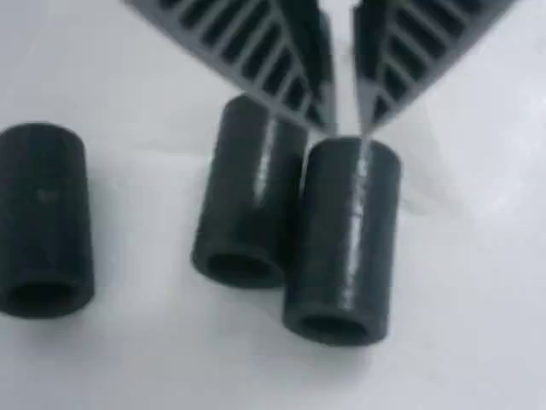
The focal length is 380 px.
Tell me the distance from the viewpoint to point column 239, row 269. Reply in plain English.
In camera coordinates, point column 239, row 269 has a depth of 18.9 centimetres.

